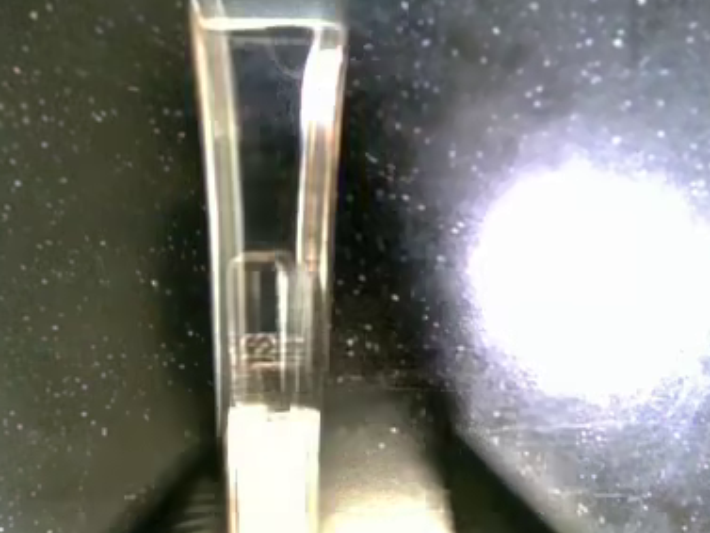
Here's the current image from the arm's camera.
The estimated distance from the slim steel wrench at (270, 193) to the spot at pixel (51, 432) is 5.2 cm.
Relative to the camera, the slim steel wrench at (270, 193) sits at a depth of 8.4 cm.
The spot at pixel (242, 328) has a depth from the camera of 9.0 cm.
